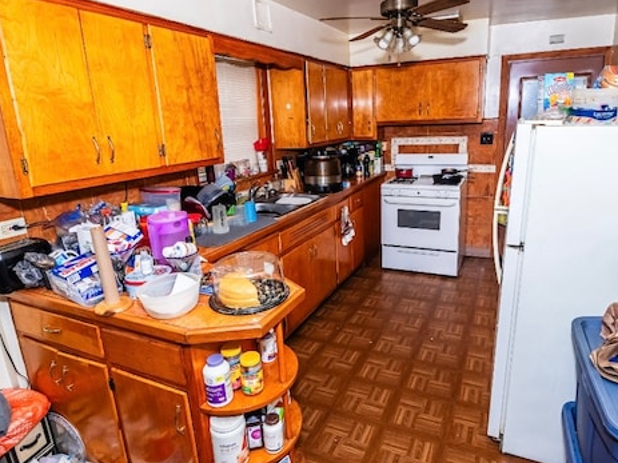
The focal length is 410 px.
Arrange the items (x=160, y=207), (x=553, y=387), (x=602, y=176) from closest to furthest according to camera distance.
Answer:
(x=602, y=176)
(x=553, y=387)
(x=160, y=207)

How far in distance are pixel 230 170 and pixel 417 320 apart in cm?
181

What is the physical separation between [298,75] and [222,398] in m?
2.72

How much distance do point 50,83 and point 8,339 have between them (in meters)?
1.14

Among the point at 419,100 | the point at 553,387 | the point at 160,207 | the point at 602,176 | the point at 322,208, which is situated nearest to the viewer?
the point at 602,176

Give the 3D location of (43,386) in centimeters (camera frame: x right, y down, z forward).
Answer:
(-118, 69, 191)

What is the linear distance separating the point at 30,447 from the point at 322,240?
6.85 feet

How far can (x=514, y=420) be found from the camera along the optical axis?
5.90 ft

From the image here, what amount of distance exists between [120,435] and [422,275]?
9.66 feet

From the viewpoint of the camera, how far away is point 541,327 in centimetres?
165

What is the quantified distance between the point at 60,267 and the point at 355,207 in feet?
8.61

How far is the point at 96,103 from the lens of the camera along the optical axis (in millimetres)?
1842

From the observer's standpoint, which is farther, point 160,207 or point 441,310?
point 441,310

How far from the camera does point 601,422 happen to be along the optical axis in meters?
1.15

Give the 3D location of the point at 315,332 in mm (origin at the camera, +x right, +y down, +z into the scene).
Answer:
(59, 754, 3043)

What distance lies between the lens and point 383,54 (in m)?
4.07

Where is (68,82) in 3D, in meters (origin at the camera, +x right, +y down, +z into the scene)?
(-0.97, -0.61, 1.73)

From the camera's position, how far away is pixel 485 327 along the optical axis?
296 centimetres

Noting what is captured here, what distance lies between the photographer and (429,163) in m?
4.41

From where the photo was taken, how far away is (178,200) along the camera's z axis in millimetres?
2292

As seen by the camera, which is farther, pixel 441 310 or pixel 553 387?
pixel 441 310

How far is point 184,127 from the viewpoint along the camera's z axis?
2252 mm

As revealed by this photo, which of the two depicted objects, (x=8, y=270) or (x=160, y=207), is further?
(x=160, y=207)
